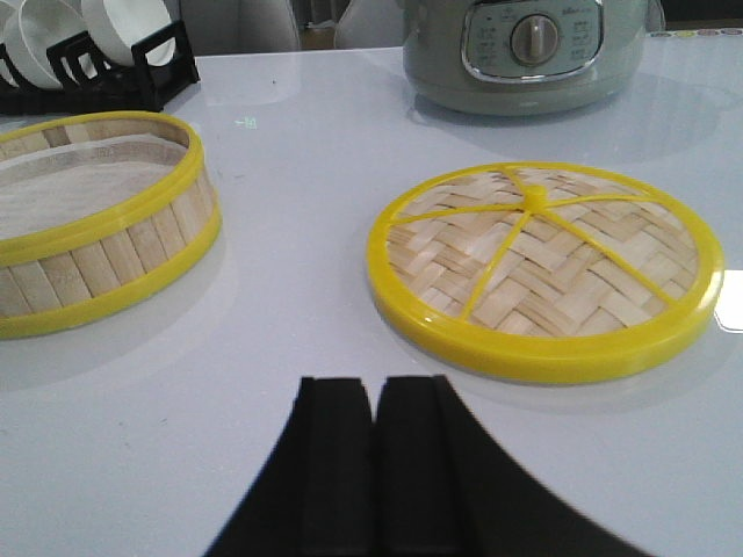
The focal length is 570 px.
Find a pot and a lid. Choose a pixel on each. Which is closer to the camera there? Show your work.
Pot: pixel (523, 52), depth ≈ 49.8 cm
Lid: pixel (545, 267), depth ≈ 32.5 cm
Comparison: 32.5 < 49.8
Answer: lid
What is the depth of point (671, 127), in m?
0.529
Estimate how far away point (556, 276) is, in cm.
31.9
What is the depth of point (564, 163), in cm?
45.0
